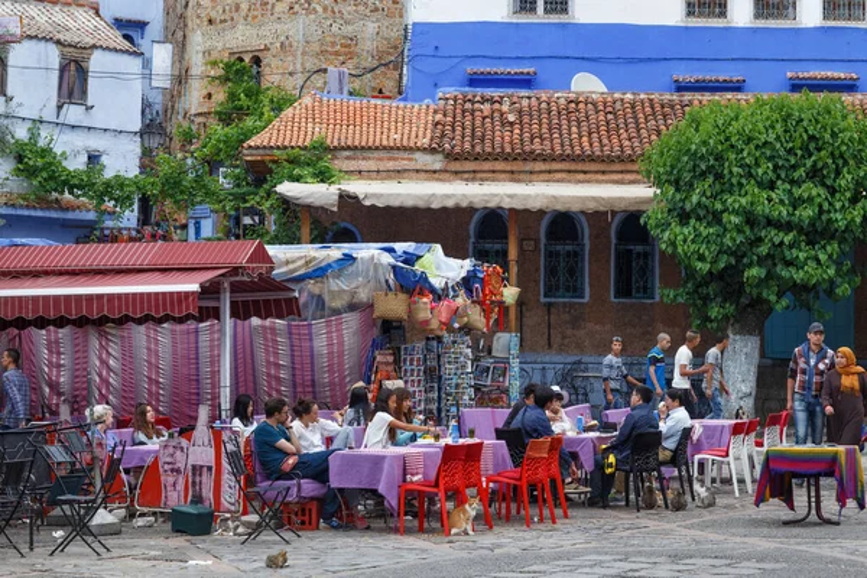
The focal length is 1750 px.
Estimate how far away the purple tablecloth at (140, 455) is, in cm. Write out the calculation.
Opposite edges: (123, 454), (157, 454)
Real size: about 30.6 cm
Size in pixels = 157 - 123 = 34 px
Depth = focal length * real size / size in pixels = 1750 * 30.6 / 34 = 1575.0 cm
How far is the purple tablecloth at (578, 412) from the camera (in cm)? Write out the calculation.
Opposite edges: (565, 412), (591, 409)
Real size: about 30.9 cm
Size in pixels = sqrt((591 - 565)^2 + (412 - 409)^2) = 26 px
Depth = focal length * real size / size in pixels = 1750 * 30.9 / 26 = 2079.8 cm
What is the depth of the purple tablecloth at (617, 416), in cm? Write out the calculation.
Opposite edges: (600, 415), (629, 411)
Real size: about 34.7 cm
Size in pixels = sqrt((629 - 600)^2 + (415 - 411)^2) = 29 px
Depth = focal length * real size / size in pixels = 1750 * 34.7 / 29 = 2094.0 cm
